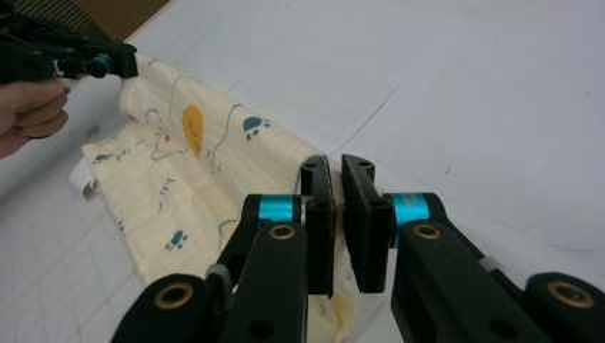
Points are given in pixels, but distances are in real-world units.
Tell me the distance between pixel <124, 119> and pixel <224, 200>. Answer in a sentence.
They're about 212 mm apart.
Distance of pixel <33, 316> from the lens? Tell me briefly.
225 mm, roughly.
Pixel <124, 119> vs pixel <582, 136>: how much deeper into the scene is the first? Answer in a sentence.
It's 202 mm deeper.
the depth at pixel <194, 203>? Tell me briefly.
Somewhere near 216 mm.
